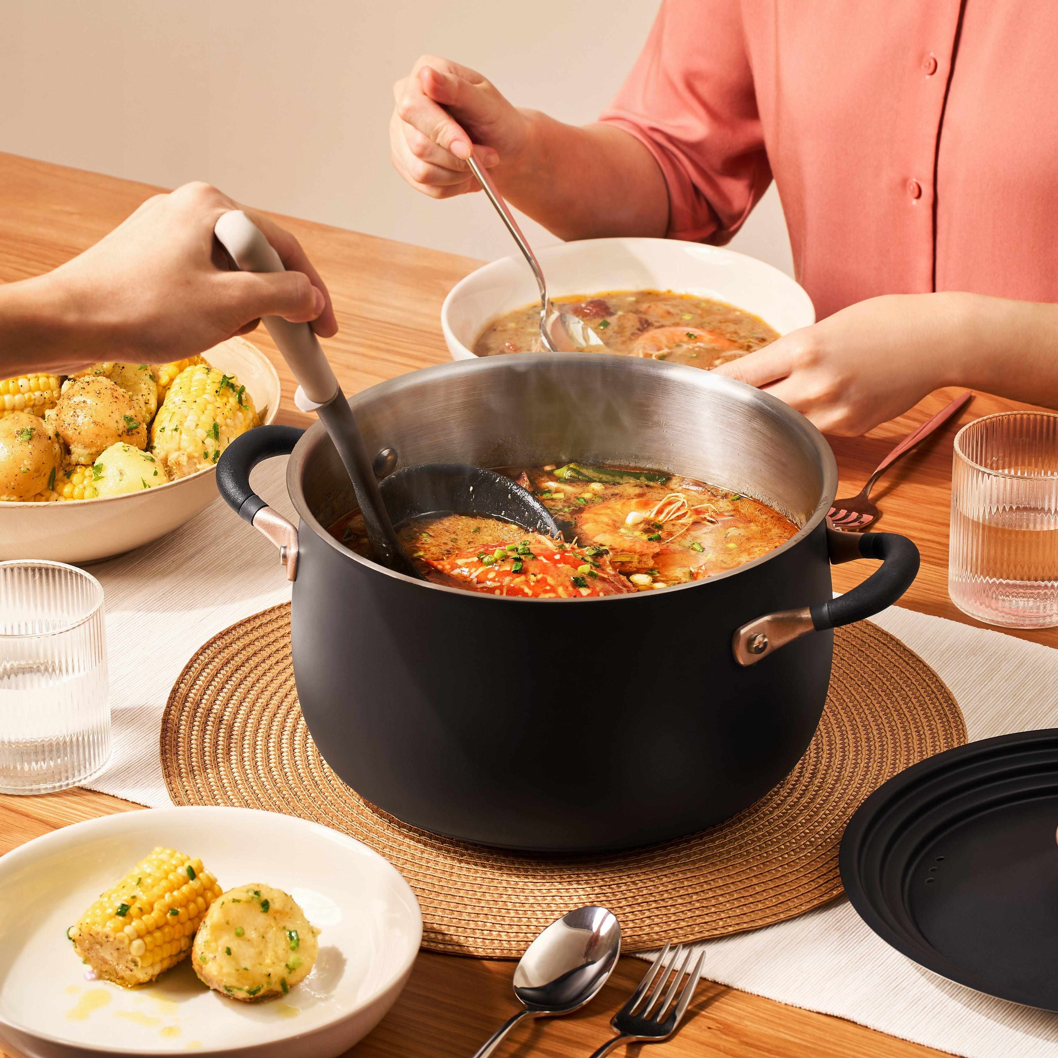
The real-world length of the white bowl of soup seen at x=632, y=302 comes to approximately 0.227 m.
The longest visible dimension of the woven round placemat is 0.338 m.
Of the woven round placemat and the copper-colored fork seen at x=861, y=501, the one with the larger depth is the copper-colored fork.
